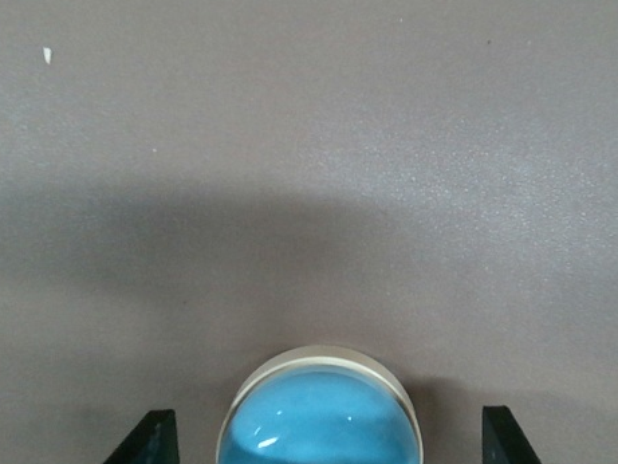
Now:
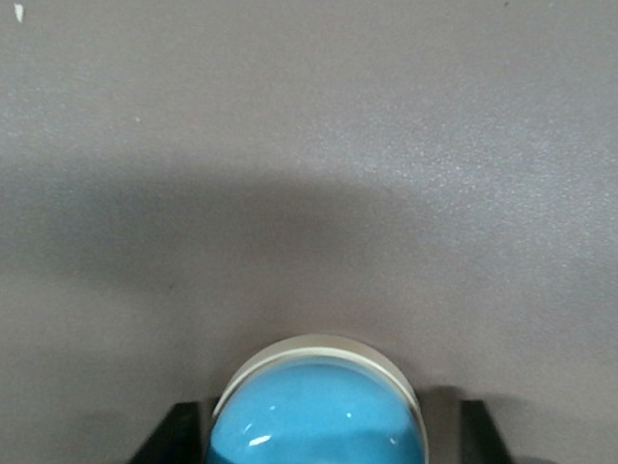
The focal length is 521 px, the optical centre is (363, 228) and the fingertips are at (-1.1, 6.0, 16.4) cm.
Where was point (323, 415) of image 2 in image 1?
[325, 419]
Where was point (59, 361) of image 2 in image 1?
[79, 369]
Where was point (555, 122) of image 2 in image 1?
[535, 148]
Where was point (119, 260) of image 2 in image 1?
[138, 279]
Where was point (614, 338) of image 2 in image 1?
[593, 346]
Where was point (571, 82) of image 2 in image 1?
[549, 112]
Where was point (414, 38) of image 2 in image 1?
[405, 74]
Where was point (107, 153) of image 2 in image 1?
[127, 181]
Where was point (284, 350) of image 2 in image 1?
[290, 360]
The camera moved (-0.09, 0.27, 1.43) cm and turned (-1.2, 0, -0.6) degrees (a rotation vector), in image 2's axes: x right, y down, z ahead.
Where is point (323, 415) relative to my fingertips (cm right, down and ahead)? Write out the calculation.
Same point in image 1: (325, 419)
Lens distortion: small, but there's too little parallax to triangulate reliably
Depth by eye ~ 12.5 cm
Right of the camera = (x - centre x) * depth / focal length = (323 - 363) * 12.5 / 521 = -1.0 cm
Down from the camera = (y - centre y) * depth / focal length = (415 - 228) * 12.5 / 521 = 4.5 cm
Offset = (right, down, depth) - fingertips = (-1.0, 4.5, 12.5) - (-1.1, 6.0, 16.4) = (0.1, -1.5, -3.9) cm
Would the fingertips close on that exact spot? no
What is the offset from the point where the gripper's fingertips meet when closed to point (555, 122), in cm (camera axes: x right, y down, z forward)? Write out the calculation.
Same point in image 1: (535, 148)
Lens distortion: small
With the camera's turn undone = (535, 148) rotated by (1.2, 0, 0.6) degrees = (536, 139)
Parallax in x = 536 - 555 = -19 px
Pixels from centre = 536 - 363 = 173 px
Depth = (focal length * move right - pixels from centre * move ahead) / parallax = (521 * (-0.09) - 173 * 1.43) / (-19) = (-46.89 - 247.39) / (-19) = -294.28 / (-19) = 15.5 cm
Right of the camera = (x - centre x) * depth / focal length = (555 - 363) * 15.5 / 521 = 5.7 cm
Down from the camera = (y - centre y) * depth / focal length = (122 - 228) * 15.5 / 521 = -3.2 cm
Offset = (right, down, depth) - fingertips = (5.7, -3.2, 15.5) - (-1.1, 6.0, 16.4) = (6.8, -9.2, -0.9) cm
Would the fingertips close on that exact spot? no
